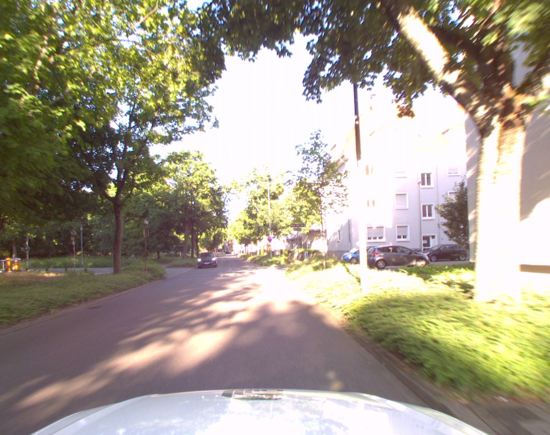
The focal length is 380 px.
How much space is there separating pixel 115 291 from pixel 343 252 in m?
29.2

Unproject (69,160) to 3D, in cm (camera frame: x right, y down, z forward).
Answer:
(-887, -239, 1575)

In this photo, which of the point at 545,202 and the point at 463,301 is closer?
the point at 463,301

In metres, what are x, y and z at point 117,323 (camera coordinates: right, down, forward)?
(-3.54, 2.34, 8.02)

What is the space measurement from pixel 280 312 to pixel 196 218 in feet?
122

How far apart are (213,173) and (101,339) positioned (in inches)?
1466

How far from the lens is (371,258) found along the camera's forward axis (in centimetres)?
2494

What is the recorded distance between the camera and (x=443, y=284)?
6941 millimetres

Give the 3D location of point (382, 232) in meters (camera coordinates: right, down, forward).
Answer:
(10.30, 1.54, 37.45)

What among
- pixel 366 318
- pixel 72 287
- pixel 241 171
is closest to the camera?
pixel 366 318

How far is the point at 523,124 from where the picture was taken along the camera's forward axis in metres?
5.38

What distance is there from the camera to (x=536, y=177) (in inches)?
550

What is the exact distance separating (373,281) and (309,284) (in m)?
4.18

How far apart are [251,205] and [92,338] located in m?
46.8

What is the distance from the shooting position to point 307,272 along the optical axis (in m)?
17.0

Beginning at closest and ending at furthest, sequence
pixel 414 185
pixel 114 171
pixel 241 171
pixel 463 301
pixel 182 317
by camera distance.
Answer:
pixel 463 301 → pixel 182 317 → pixel 114 171 → pixel 414 185 → pixel 241 171

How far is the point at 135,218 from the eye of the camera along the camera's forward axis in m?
49.2

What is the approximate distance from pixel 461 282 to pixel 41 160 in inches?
403

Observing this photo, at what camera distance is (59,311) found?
967cm

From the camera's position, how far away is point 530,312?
4419 millimetres

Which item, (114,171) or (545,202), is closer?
(545,202)

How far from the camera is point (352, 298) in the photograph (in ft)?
25.5
